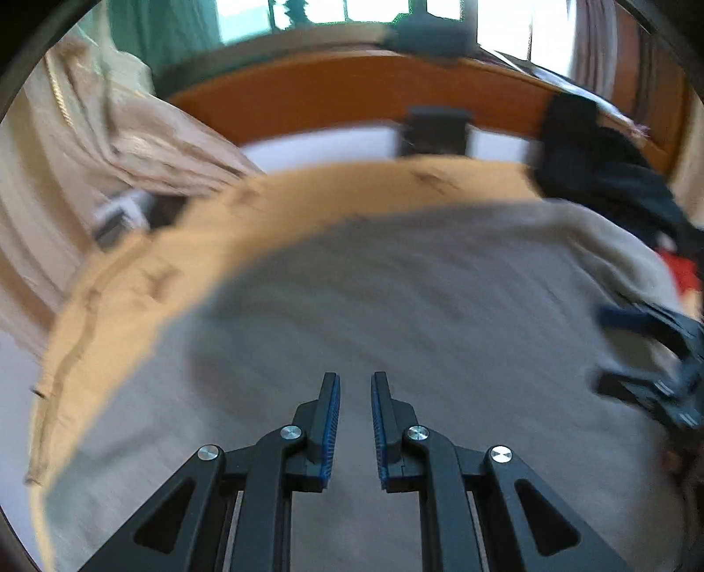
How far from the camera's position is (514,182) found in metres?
0.302

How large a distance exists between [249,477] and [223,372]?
0.117 metres

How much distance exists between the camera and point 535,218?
23.1 centimetres

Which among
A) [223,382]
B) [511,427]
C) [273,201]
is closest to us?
[511,427]

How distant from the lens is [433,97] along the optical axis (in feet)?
0.911

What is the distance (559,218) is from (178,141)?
463 mm

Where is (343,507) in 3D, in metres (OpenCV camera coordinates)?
(-0.006, 0.104, 0.115)

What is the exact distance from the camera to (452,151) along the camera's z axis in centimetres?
33.9

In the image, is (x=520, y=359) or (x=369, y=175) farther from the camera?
(x=369, y=175)

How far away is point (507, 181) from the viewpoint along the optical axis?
304 mm

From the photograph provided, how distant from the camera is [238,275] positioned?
20.7 centimetres

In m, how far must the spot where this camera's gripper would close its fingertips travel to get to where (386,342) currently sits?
0.048

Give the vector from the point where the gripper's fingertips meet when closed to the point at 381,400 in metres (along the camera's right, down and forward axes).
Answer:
(0.010, 0.000, -0.031)

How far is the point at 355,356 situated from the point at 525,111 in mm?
455

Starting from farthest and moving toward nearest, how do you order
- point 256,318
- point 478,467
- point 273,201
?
point 273,201, point 256,318, point 478,467

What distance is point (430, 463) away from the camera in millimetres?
66

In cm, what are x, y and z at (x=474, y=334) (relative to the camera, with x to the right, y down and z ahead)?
(8.1, 1.7, 17.1)

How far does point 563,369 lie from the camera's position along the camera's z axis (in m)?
0.148

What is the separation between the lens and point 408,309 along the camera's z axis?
18.5 cm

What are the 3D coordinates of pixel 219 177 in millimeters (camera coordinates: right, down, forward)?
(-184, -180, 303)

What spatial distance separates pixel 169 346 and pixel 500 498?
21.3cm

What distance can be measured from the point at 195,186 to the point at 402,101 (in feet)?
0.989

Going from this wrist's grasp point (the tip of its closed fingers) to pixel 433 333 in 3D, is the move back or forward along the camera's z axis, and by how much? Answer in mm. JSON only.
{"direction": "forward", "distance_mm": 43}

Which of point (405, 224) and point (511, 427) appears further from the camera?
point (405, 224)

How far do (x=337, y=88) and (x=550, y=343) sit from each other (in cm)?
36.6

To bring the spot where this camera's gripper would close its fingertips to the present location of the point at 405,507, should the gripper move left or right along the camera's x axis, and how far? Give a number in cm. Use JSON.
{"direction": "right", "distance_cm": 2.7}

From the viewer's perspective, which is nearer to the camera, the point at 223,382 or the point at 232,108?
the point at 223,382
